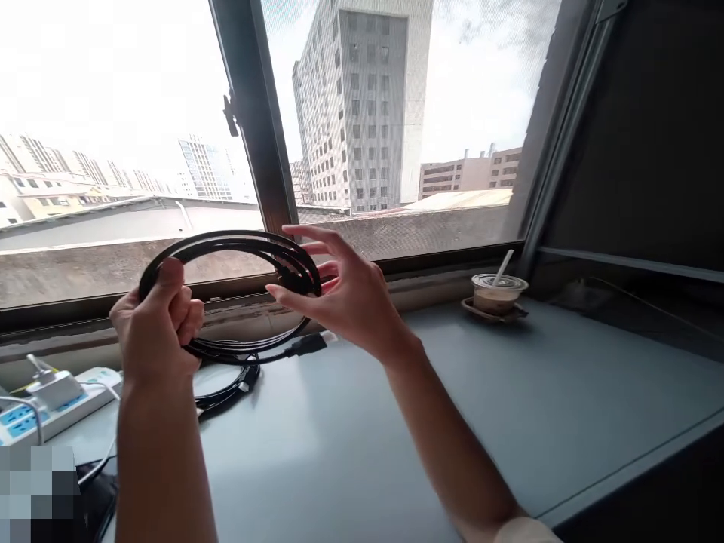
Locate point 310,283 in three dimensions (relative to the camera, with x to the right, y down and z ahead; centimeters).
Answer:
(-4.6, 1.3, 20.2)

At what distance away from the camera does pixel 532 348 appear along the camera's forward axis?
0.466 metres

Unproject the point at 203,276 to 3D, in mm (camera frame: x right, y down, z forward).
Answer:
(-1334, 52, 1825)

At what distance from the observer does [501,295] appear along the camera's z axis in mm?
536

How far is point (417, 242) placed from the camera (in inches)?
93.11

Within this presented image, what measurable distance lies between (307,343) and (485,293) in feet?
1.520

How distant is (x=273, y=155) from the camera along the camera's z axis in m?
0.393

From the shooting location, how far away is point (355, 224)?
7.397 feet

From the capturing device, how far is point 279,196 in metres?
0.426

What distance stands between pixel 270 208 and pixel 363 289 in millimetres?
357

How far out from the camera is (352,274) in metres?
0.168

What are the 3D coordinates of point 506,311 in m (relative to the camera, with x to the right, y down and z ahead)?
(0.298, 0.112, 0.544)

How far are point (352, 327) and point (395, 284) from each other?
450 mm

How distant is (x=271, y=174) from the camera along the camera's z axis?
1.327ft

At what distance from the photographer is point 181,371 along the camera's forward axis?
153mm
